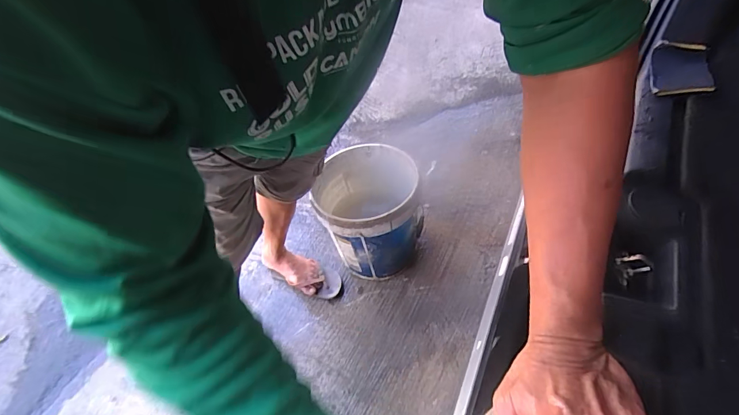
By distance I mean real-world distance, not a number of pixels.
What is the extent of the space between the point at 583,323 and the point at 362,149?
0.954 m

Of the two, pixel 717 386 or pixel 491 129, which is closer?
pixel 717 386

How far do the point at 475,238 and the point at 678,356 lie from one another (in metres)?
0.950

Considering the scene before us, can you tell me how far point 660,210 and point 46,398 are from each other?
1553 mm

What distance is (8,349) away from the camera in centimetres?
119.4

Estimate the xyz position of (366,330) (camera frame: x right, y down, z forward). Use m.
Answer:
(-0.009, 0.360, 1.139)

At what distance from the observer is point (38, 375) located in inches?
45.71

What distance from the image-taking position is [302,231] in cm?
143.4

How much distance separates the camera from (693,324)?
37.0 cm

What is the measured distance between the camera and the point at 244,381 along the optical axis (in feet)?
0.946

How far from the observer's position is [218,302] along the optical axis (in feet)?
0.984

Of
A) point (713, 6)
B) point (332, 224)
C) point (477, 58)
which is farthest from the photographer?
point (477, 58)

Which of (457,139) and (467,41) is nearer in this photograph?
(457,139)

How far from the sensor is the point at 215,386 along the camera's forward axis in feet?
0.914

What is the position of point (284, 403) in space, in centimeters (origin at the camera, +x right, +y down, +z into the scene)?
(-6.4, 14.7, 29.0)

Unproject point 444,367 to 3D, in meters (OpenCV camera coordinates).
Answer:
(0.201, 0.430, 1.047)

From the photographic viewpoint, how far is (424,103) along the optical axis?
188.6cm

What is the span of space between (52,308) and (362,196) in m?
1.090

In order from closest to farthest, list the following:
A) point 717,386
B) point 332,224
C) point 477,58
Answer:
point 717,386 → point 332,224 → point 477,58

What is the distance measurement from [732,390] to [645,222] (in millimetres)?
193

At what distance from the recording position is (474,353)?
0.521 metres

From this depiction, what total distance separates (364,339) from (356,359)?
0.199ft

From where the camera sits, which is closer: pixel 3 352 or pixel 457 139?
pixel 3 352
